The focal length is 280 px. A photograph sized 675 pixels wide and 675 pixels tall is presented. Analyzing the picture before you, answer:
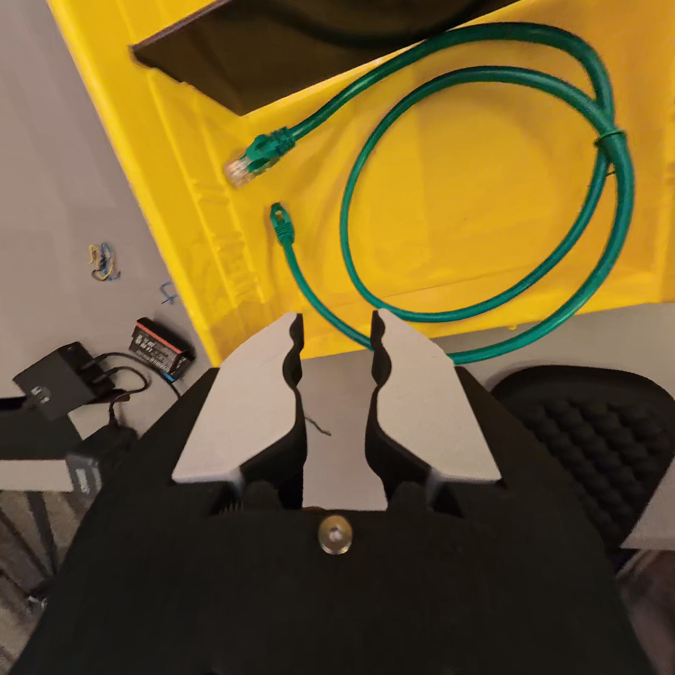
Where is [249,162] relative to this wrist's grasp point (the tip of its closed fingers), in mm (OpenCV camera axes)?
(-45, -78, 1)

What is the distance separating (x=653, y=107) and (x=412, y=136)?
0.10 meters

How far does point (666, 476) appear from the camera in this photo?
22.1 centimetres

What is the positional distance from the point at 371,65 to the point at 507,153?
0.09 metres

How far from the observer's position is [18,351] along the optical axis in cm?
36.8

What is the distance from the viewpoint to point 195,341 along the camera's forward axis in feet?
1.04

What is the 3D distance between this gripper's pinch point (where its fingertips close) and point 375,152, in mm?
111

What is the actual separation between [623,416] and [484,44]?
242mm

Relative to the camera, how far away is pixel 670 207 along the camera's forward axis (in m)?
0.12

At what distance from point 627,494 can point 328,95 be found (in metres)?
0.34

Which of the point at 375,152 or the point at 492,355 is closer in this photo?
the point at 492,355

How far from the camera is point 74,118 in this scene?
252mm

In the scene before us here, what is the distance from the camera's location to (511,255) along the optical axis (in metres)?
0.18

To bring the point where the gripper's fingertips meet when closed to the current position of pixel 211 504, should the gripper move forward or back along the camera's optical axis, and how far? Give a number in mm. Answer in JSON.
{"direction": "back", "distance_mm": 86}

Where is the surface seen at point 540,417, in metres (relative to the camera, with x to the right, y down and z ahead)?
(0.145, 0.057, 0.202)

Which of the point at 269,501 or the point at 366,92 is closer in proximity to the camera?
the point at 269,501

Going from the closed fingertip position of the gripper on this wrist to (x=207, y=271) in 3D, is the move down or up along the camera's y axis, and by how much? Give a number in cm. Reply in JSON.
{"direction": "up", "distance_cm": 2.0}

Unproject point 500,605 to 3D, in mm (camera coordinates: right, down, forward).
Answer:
(24, 39, 41)

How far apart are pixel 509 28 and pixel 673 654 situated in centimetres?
47.7

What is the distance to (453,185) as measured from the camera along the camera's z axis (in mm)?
174

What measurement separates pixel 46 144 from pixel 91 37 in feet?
0.87

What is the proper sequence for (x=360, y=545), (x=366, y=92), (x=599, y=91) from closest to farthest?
(x=360, y=545) < (x=599, y=91) < (x=366, y=92)

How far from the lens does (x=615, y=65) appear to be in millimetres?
130

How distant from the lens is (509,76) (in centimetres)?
13.6

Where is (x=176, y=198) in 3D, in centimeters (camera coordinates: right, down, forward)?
(-6.8, -5.9, 12.0)

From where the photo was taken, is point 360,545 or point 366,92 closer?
point 360,545

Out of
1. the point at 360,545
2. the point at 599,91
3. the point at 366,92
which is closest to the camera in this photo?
the point at 360,545
